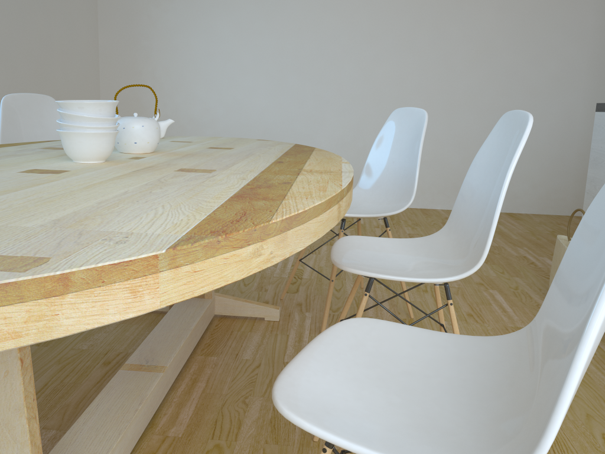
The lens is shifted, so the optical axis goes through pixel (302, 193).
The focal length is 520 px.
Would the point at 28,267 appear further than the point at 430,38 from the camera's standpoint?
No

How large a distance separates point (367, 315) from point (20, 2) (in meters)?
3.16

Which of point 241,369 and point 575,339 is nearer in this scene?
point 575,339

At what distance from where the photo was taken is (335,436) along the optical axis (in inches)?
26.5

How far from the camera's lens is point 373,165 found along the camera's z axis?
2460 millimetres

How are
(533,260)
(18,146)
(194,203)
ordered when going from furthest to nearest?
(533,260) > (18,146) > (194,203)

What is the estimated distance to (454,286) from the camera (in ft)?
8.85

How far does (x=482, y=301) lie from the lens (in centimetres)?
249

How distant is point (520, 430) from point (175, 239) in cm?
52

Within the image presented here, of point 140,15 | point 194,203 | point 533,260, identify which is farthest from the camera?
point 140,15

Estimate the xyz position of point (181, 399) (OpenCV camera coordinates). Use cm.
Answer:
(-37, 62, 159)

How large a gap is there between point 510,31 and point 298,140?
205cm

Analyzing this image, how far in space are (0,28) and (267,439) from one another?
3.21 meters

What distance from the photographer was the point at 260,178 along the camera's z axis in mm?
1171

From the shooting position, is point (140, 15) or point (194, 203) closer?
point (194, 203)

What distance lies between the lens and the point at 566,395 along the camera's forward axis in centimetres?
54

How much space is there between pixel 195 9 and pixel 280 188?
4.04m

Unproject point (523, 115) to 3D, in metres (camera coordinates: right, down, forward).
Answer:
(0.58, -0.21, 1.37)

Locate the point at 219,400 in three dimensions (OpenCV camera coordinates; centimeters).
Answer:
(-25, 63, 159)

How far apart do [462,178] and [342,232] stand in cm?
289

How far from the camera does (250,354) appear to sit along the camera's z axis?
1882mm

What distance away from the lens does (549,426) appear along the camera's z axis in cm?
55

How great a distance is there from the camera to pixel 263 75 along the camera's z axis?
4686 mm
